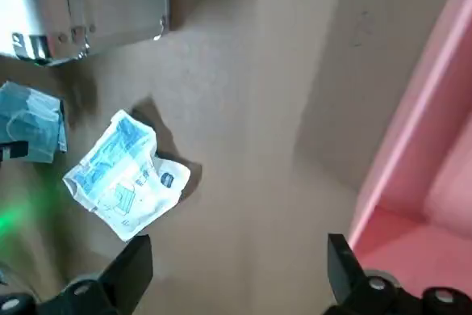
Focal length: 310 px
Query: How far the fingers are from the pink box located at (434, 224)?
(a) 14.3 cm (b) 26.1 cm
Result: (b) 26.1 cm
